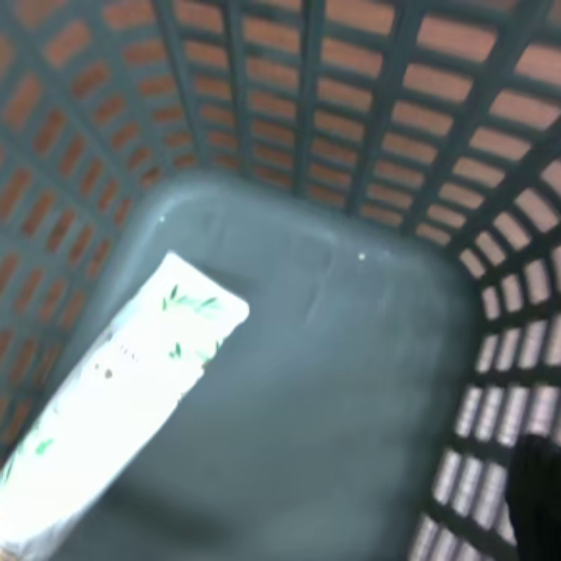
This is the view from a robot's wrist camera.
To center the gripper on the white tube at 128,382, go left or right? left
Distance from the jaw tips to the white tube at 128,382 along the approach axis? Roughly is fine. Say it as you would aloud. seventeen centimetres
